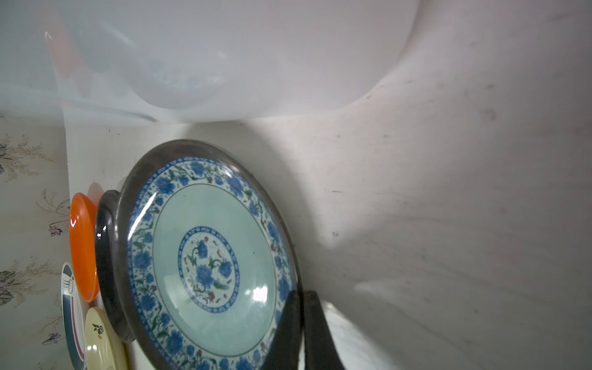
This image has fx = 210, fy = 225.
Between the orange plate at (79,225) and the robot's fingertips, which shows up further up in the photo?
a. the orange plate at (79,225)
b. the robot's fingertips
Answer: a.
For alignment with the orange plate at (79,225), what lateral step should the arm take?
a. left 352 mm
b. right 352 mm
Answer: a.
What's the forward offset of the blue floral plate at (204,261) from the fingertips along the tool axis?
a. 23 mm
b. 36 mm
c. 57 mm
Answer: b.
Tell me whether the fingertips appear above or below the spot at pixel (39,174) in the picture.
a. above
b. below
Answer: b.
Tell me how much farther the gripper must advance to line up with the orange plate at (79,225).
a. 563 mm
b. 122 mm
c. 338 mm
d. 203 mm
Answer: d.
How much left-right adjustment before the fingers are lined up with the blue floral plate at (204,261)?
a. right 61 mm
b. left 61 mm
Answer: b.
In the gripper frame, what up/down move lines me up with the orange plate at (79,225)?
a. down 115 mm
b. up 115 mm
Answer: a.
